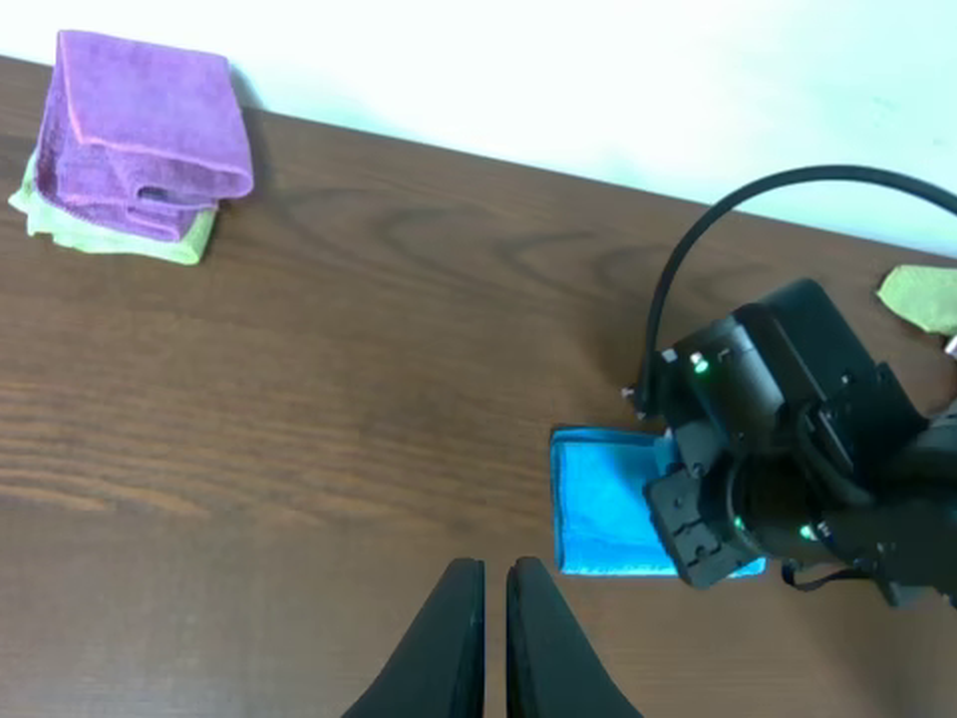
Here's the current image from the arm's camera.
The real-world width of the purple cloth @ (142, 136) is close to 6 inches.
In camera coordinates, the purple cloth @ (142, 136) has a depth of 17 inches.
